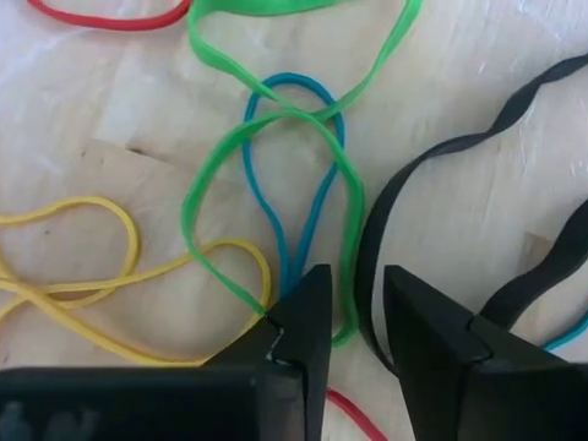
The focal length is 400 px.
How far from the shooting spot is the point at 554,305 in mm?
118

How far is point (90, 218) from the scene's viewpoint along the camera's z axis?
111 mm

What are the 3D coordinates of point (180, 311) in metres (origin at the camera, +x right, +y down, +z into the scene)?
(-0.030, 0.025, 0.110)

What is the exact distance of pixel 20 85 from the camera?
11.4cm

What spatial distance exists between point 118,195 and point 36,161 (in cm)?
2.3

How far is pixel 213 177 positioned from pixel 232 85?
0.091 ft

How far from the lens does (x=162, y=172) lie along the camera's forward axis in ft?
0.37

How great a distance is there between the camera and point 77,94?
114mm

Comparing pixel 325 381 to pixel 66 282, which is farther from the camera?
pixel 66 282

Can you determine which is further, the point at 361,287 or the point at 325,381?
the point at 361,287

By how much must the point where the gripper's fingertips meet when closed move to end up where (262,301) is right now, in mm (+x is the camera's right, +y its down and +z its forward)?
(-29, 5, 4)

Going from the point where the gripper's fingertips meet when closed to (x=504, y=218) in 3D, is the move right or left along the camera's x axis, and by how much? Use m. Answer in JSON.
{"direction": "right", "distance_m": 0.046}

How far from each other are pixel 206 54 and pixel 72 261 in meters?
0.07

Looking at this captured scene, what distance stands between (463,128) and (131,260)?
105 millimetres

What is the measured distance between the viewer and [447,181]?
0.12 metres

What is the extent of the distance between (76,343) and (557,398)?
4.30 inches

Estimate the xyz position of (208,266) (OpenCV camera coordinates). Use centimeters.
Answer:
(-2.3, 1.3, 11.2)

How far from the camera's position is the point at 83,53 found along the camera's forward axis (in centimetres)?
11.6

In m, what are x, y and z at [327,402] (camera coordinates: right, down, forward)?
(0.010, 0.051, 0.110)

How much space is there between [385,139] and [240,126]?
0.04 m

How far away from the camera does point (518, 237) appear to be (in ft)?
0.39

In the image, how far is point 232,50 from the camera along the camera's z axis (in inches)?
4.66

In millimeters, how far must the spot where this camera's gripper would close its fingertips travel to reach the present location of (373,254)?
10

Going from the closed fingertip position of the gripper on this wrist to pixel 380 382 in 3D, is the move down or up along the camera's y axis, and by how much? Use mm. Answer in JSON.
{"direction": "down", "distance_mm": 28}
